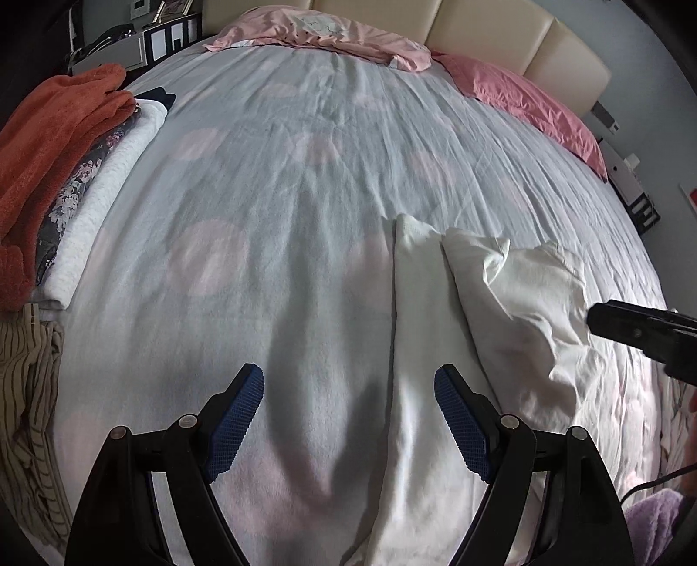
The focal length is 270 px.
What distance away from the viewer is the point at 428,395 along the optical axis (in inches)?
6.66

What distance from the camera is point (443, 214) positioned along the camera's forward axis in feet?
0.878

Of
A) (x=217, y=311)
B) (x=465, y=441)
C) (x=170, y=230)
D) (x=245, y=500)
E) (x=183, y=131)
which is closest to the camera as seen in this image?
(x=465, y=441)

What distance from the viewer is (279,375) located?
0.163m

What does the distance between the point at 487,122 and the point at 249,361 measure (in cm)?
64.9

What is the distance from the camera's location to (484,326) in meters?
0.181

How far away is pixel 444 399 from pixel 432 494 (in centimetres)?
9.6

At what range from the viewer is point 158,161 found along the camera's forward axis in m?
0.228

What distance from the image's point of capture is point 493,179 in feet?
1.087

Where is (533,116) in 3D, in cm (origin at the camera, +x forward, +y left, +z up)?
(57.9, -61.3, 59.2)

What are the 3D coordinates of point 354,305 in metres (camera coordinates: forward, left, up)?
(0.195, -0.004, -0.008)

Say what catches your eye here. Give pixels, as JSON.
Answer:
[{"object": "striped garment", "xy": [26, 392]}]

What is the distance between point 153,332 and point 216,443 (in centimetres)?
13.5

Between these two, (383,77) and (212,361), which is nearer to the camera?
(212,361)

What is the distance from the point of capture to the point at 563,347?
201mm

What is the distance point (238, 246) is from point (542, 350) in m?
0.243

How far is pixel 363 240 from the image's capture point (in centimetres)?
22.5

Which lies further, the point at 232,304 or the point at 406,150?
the point at 406,150
